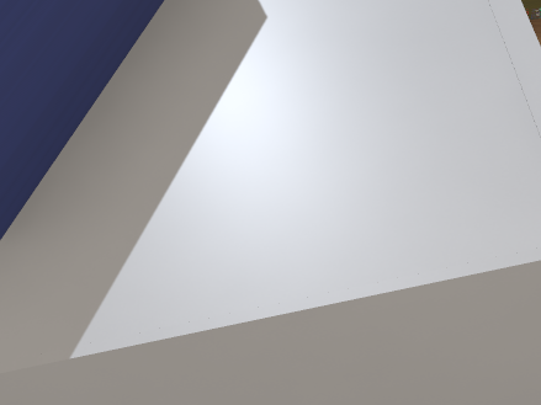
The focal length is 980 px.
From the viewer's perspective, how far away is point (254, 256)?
27.3 cm

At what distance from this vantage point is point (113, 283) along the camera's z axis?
28.0 cm

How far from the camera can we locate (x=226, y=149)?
308 mm

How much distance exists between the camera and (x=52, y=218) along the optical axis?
1.012 ft
